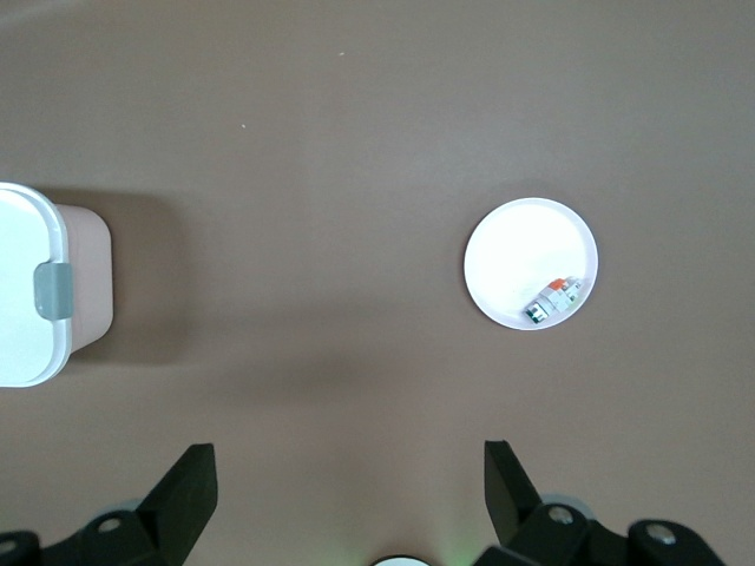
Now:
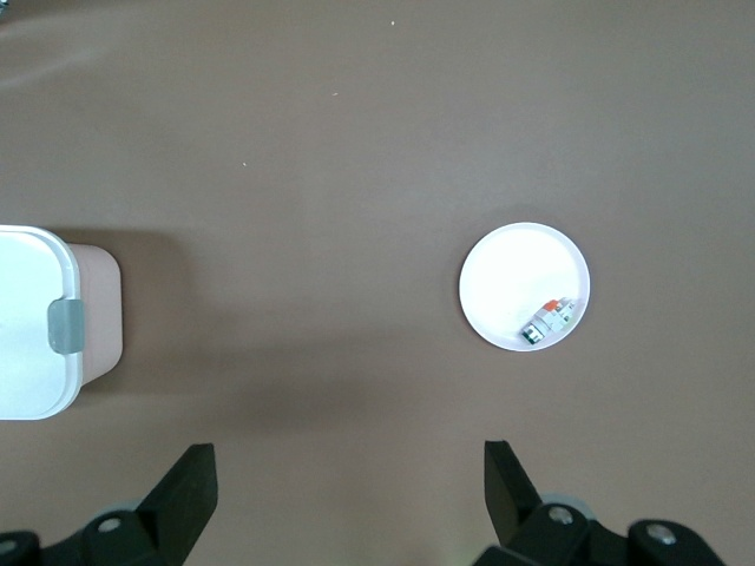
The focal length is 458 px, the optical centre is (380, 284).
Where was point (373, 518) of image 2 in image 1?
[368, 492]
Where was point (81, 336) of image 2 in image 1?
[70, 302]
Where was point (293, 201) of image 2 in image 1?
[294, 166]
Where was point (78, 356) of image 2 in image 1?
[66, 323]
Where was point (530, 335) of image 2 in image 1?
[534, 314]
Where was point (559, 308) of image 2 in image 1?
[566, 287]
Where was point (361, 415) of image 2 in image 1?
[359, 390]
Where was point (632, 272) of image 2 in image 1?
[641, 253]
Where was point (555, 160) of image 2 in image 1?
[568, 134]
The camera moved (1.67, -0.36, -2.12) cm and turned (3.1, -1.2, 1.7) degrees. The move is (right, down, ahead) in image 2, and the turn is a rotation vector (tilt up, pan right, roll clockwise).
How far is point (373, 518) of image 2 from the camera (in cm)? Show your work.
In image 1: (368, 492)
Lens distortion: small
Without the rotation = (368, 492) rotated by (-3.1, 1.2, -1.7) degrees = (384, 523)
Parallax in x = 384 − 373 = 11 px
Pixels from centre = 384 − 380 = 4 px
Depth = (focal length × move right − pixels from centre × move ahead) / parallax = (458 × 1.67 − 4 × (-2.12)) / 11 = (764.86 − (-8.48)) / 11 = 773.34 / 11 = 70.3 cm
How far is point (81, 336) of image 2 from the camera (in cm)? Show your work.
In image 1: (70, 302)
Lens distortion: small
Without the rotation = (70, 302) rotated by (-3.1, 1.2, -1.7) degrees = (84, 335)
Parallax in x = 84 − 81 = 3 px, too small to triangulate
Depth by eye ≈ 55.5 cm
